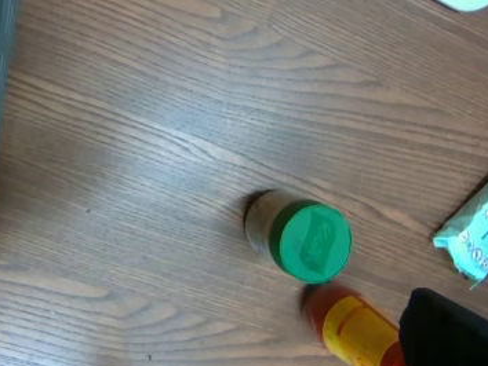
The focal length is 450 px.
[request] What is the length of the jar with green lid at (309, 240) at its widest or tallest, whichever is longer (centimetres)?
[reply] 10.1
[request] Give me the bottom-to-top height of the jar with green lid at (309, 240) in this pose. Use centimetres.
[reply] 8.5
